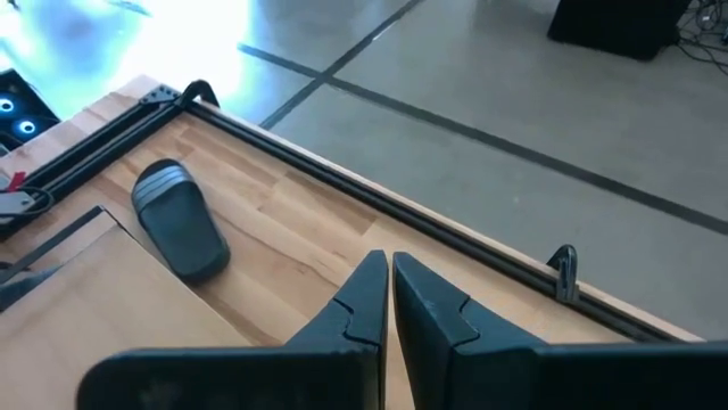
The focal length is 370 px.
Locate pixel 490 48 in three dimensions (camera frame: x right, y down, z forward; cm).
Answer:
(83.9, -103.1, 244.2)

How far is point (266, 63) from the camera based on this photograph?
8.257ft

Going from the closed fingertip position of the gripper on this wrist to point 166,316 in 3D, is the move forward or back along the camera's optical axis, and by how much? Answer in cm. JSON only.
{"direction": "forward", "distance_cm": 20.9}

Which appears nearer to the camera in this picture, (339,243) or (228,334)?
(228,334)

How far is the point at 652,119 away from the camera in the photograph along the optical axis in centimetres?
194.5

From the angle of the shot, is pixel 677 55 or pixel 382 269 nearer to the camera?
pixel 382 269

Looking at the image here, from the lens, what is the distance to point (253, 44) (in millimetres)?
2676

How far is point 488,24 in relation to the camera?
2614 millimetres

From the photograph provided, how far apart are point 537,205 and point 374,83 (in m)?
1.213

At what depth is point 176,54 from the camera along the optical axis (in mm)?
2645

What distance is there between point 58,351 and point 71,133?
1.866 feet

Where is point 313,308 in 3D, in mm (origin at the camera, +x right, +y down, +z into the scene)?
(-64, 132, 479)

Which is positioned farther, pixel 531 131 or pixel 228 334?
pixel 531 131

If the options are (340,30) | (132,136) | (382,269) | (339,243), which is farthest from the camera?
(340,30)

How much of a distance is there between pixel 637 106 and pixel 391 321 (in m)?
2.241

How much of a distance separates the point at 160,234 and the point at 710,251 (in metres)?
1.935

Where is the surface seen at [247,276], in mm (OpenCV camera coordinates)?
(-159, 97, 512)

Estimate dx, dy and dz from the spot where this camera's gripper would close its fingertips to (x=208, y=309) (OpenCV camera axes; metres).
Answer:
(-0.144, 0.071, 0.212)

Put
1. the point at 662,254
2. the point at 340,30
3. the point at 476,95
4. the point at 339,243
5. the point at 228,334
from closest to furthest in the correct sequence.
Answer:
the point at 228,334
the point at 339,243
the point at 662,254
the point at 476,95
the point at 340,30

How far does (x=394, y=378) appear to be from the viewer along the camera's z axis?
0.421 metres

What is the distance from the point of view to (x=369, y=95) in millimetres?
2234

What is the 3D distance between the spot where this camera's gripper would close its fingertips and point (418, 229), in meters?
0.434

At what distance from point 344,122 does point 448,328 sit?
209.6 centimetres

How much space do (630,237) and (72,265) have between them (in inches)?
72.17

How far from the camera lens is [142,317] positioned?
1.046 feet

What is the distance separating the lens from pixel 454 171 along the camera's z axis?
1829mm

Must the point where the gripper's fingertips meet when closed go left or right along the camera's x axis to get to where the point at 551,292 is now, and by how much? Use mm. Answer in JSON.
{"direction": "right", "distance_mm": 224}
